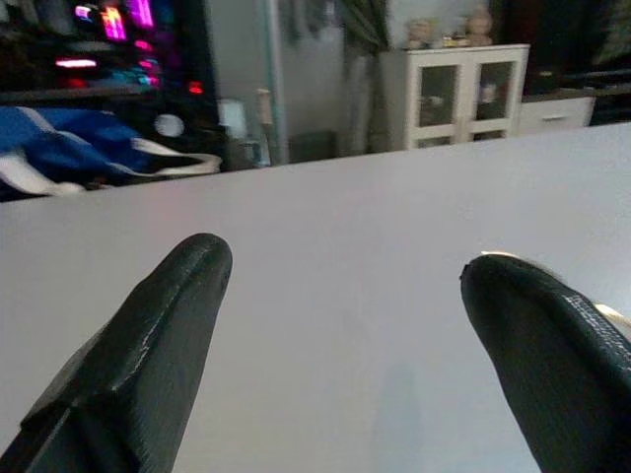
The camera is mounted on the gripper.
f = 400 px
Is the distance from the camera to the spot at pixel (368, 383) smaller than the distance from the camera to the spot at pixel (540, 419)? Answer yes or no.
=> no
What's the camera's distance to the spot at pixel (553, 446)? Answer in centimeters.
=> 7.2 cm
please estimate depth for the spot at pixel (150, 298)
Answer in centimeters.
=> 7.1 cm
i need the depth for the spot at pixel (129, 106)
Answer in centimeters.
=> 87.9 cm
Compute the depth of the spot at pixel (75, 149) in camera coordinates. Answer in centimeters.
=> 71.7 cm
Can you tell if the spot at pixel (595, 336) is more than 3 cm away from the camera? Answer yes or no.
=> yes
